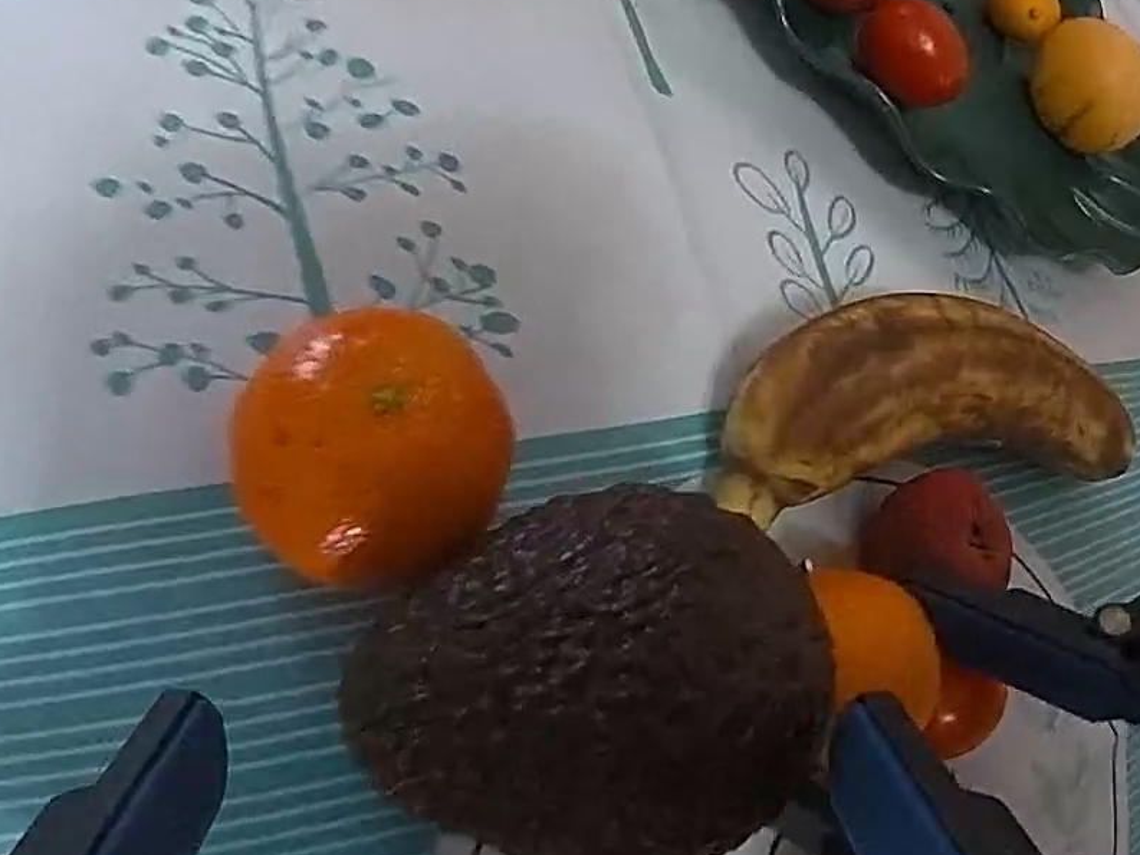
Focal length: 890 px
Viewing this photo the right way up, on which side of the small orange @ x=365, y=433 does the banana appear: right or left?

Right.

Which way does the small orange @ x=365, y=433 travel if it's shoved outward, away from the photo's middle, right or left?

Left.

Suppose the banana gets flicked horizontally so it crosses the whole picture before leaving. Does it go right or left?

Left.

